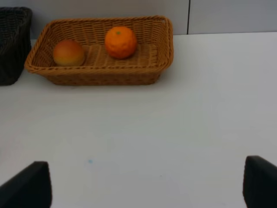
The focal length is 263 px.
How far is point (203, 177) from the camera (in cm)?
40.6
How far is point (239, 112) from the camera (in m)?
0.485
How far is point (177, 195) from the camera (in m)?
0.390
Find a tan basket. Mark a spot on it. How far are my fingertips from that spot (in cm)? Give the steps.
Where the fingertips would meet: pixel (144, 170), depth ≈ 12.0 cm
Tan basket: pixel (100, 75), depth ≈ 51.8 cm
Ahead = object depth - fingertip depth = 51.8 - 12.0 = 39.8 cm
Right of the fingertips ≈ -7.9 cm
Down from the fingertips ≈ -8.6 cm
Straight-line distance = √(ahead² + right² + down²) = √(39.8² + (-7.9)² + (-8.6)²) = 41.5 cm
